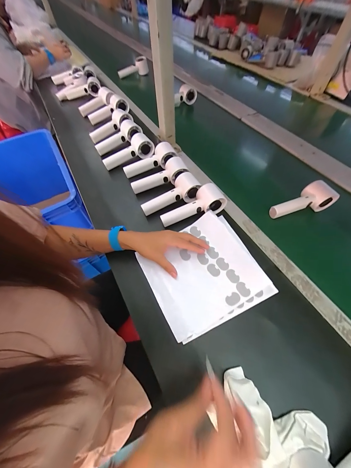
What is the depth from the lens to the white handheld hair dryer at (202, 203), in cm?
43.6
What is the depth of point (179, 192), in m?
0.434
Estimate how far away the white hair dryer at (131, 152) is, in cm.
56.1
